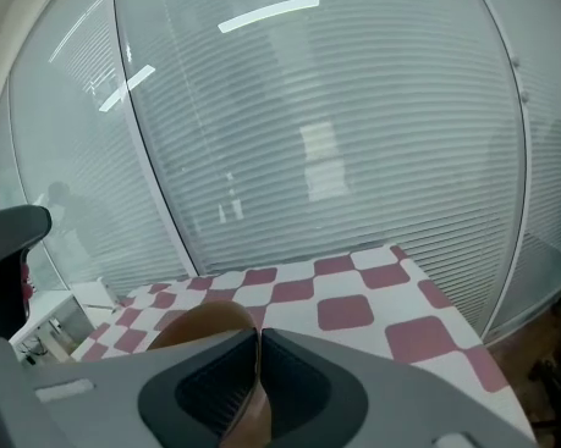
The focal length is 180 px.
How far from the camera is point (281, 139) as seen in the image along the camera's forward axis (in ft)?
1.263

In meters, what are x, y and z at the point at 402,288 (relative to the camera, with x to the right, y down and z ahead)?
(0.202, 0.101, 0.264)

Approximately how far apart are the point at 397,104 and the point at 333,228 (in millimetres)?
315

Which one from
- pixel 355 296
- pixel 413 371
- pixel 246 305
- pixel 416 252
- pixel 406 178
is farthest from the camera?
pixel 416 252

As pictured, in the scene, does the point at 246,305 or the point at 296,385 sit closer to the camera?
the point at 296,385

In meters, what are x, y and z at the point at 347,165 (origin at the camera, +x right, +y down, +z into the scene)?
(0.146, -0.128, 0.389)

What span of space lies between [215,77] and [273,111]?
15.6 centimetres

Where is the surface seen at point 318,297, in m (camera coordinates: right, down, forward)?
(0.068, 0.127, 0.304)

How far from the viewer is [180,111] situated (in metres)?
0.375

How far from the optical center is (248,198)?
43.5cm

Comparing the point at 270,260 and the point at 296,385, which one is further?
the point at 270,260

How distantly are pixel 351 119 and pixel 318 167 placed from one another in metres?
0.125

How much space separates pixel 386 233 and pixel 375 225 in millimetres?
38

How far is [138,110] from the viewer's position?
0.369 m

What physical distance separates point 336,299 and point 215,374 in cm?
26.6

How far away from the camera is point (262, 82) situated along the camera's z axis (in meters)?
0.346

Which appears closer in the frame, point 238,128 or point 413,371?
point 413,371

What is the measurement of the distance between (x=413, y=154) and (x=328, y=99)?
22.1 centimetres

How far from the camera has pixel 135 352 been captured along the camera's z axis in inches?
9.48

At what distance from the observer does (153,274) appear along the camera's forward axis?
543 mm

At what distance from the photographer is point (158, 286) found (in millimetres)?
477

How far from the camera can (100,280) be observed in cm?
41.7

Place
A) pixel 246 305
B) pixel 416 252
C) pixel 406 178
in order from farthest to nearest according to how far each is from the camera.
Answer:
pixel 416 252
pixel 406 178
pixel 246 305
